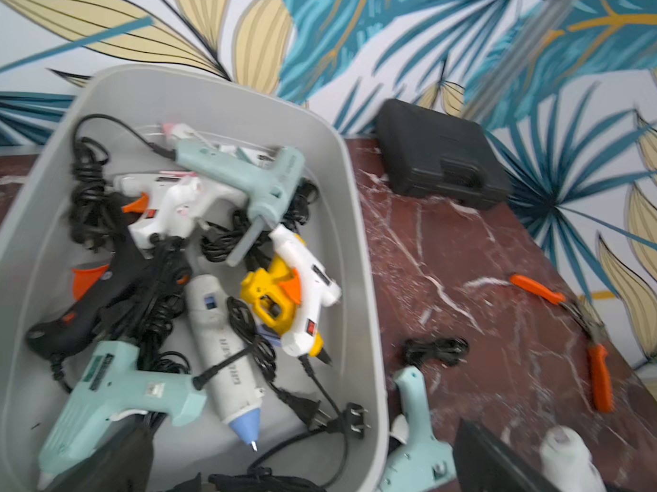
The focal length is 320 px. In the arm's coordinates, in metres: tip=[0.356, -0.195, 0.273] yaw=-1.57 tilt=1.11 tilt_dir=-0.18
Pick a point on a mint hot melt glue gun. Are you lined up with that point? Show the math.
Mint hot melt glue gun: pixel (269, 185)
Going straight down, the gripper lands at: (210, 473)
Error right in the image ≈ 0.019 m
Error up in the image ≈ 0.275 m
Image right, in the arm's axes = (cos(yaw), sin(yaw)) = (cos(-1.57), sin(-1.57)) = (0.001, -1.000)
Image up, in the arm's axes = (-sin(yaw), cos(yaw)) = (1.000, 0.001)
Move = error right × image right + error up × image up = 0.019 × (0.001, -1.000) + 0.275 × (1.000, 0.001) = (0.275, -0.019) m
New position = tip + move = (0.356, -0.195) + (0.275, -0.019) = (0.631, -0.214) m
Length of the move = √(0.275² + (-0.019)²) = 0.276 m
Lined up (within 0.02 m)? 0.276 ≥ 0.02, so no
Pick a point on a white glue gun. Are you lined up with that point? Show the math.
White glue gun: pixel (320, 292)
Going straight down, the gripper lands at: (210, 473)
Error right in the image ≈ 0.086 m
Error up in the image ≈ 0.155 m
Image right, in the arm's axes = (cos(yaw), sin(yaw)) = (cos(-1.57), sin(-1.57)) = (0.001, -1.000)
Image up, in the arm's axes = (-sin(yaw), cos(yaw)) = (1.000, 0.001)
Move = error right × image right + error up × image up = 0.086 × (0.001, -1.000) + 0.155 × (1.000, 0.001) = (0.155, -0.086) m
New position = tip + move = (0.356, -0.195) + (0.155, -0.086) = (0.511, -0.281) m
Length of the move = √(0.155² + (-0.086)²) = 0.177 m
Lined up (within 0.02 m)? 0.177 ≥ 0.02, so no
